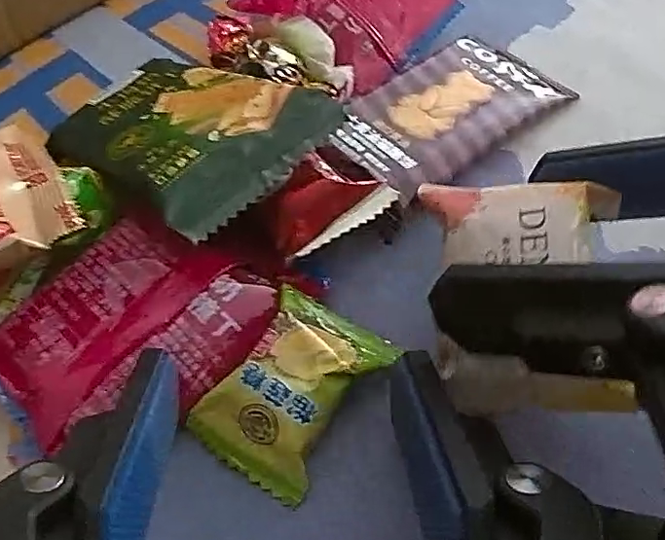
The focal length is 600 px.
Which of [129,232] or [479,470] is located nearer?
[479,470]

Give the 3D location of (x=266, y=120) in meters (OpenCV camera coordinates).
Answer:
(-0.016, -0.036, 0.141)

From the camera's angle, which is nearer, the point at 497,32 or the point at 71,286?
the point at 71,286

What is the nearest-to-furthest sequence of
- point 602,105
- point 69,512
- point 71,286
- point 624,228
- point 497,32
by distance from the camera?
point 69,512, point 71,286, point 624,228, point 602,105, point 497,32

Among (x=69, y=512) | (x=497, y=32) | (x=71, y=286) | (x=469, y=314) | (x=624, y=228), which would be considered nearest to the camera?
(x=69, y=512)

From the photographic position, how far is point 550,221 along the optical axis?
0.382ft

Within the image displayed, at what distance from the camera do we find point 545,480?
0.258 ft

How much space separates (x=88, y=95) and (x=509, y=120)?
146 mm

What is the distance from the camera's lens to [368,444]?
13.0 centimetres

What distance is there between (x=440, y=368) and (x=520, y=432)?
0.092ft

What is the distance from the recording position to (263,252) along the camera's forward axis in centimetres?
14.5

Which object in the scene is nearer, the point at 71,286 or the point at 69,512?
the point at 69,512

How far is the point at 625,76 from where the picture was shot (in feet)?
0.646

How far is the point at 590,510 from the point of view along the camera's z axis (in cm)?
7.2

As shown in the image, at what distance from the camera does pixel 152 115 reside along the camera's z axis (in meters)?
0.153

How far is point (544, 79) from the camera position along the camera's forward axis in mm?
192

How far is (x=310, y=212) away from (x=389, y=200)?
0.022 metres

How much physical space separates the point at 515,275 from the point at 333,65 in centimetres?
11.1

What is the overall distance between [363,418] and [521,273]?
0.053 m

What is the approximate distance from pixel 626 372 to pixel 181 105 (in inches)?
4.93

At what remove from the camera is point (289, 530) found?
12.0 cm

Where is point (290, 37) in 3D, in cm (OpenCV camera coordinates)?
(-1.3, -7.5, 18.4)

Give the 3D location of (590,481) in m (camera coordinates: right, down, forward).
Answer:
(0.059, 0.049, 0.122)
